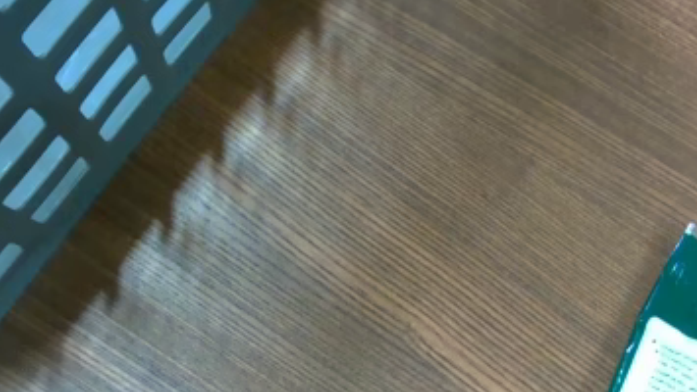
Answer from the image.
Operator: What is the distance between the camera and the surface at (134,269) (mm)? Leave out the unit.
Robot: 274
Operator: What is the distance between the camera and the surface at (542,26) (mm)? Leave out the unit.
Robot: 309
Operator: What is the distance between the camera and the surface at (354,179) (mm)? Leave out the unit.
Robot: 285
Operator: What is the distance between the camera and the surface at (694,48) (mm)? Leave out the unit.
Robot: 305
